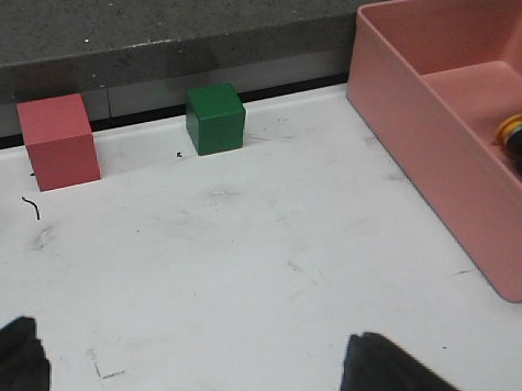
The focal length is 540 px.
- the pink cube seen at (56, 129)_width: 2.2 in
- the pink cube seen at (56, 129) size along longest axis: 3.2 in
- the pink cube seen at (56, 129) camera depth: 18.9 in
